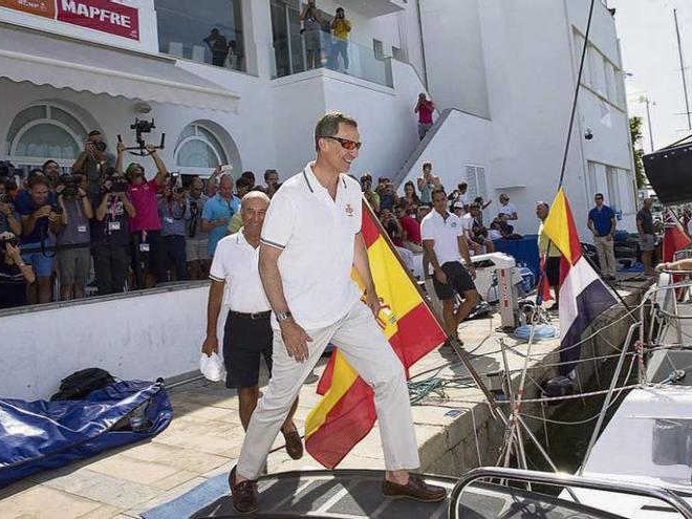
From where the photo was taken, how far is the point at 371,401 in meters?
3.66

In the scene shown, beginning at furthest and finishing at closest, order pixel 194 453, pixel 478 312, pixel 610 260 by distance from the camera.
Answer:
pixel 610 260, pixel 478 312, pixel 194 453

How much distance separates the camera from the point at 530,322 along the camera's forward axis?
30.7 ft

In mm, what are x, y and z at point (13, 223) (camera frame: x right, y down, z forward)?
(-3354, -360, 6231)

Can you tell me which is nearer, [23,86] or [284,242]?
[284,242]

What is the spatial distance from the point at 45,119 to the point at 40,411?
5.90 meters

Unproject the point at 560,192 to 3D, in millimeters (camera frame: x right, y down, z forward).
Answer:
(1998, -625, 5574)

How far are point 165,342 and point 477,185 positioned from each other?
13.2m

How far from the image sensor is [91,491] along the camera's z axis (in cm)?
408

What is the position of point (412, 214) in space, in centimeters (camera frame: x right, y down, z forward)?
(128, -87, 1160)

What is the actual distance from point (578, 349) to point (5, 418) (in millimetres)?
5762

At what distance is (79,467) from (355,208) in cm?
302

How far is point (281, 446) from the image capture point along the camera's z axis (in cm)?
469

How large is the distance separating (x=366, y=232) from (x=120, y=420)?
8.91 feet

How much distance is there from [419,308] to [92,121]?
26.0 feet

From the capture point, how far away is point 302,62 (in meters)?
13.3

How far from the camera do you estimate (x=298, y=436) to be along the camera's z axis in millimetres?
4131

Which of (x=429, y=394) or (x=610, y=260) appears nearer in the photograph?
(x=429, y=394)

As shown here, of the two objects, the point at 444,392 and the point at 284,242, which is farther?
the point at 444,392

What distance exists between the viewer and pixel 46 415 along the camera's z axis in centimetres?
501

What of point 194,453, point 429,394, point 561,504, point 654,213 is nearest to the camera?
point 561,504

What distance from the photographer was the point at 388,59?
51.1 ft

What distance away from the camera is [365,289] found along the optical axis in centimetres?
347
